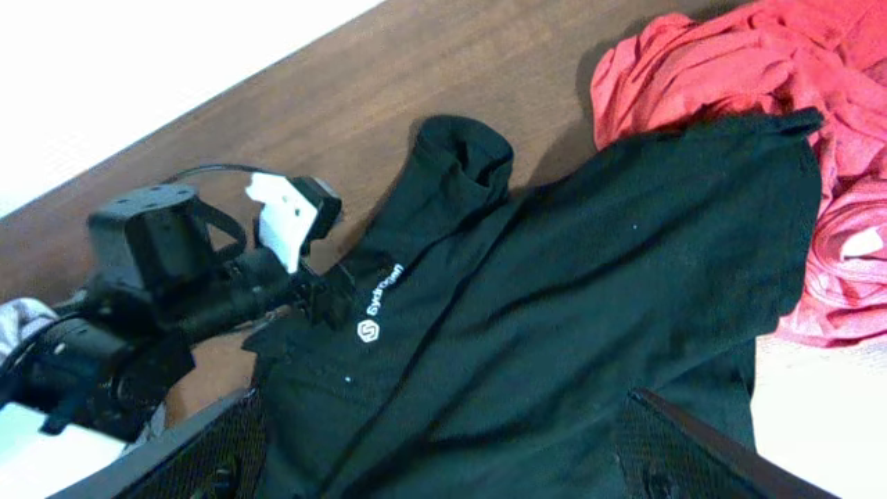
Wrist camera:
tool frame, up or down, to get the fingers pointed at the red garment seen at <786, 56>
up
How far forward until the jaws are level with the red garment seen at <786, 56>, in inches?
13.1 in
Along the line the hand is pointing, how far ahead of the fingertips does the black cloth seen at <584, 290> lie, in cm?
27.3 cm
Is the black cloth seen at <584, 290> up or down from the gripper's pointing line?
down
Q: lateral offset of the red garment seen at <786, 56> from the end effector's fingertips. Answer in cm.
right by 28.5 cm
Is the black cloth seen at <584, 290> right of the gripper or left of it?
right
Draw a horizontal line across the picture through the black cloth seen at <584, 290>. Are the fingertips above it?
no
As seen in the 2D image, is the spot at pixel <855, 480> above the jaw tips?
no
